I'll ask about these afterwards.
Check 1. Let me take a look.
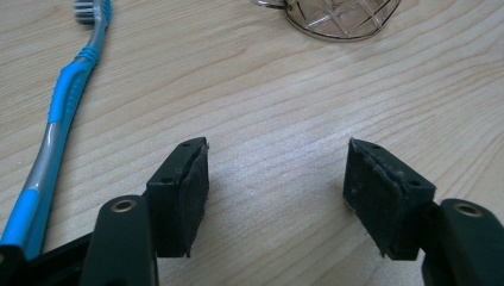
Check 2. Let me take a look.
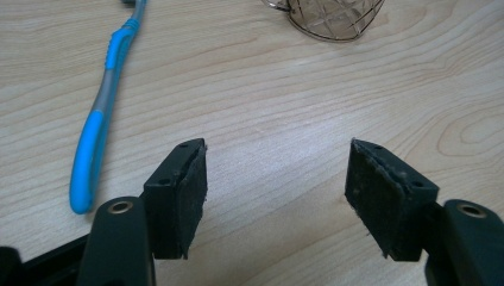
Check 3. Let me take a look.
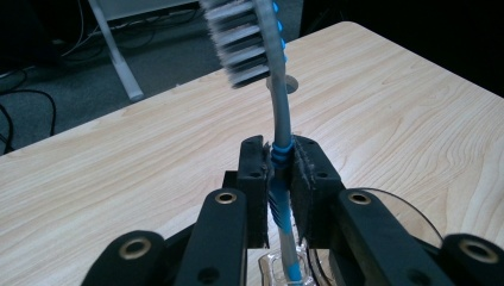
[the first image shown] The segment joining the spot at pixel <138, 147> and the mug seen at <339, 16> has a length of 12.5cm.
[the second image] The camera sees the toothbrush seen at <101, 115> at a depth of 12.3cm.
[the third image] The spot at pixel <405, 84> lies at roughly 39.8cm from the camera.
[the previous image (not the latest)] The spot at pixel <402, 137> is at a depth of 15.5cm.
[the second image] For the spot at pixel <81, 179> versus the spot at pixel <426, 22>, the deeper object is the spot at pixel <426, 22>.
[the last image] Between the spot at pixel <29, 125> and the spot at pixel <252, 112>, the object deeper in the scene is the spot at pixel <29, 125>.
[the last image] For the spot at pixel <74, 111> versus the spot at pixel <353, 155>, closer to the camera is the spot at pixel <353, 155>.
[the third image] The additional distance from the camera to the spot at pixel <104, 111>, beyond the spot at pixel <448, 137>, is 90.5cm.
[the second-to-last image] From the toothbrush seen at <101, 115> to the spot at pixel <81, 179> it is 3.4cm.
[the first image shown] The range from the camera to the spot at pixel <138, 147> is 11.6cm.
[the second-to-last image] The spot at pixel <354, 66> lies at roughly 18.6cm from the camera.
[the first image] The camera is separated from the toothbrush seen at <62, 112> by 11.5cm.
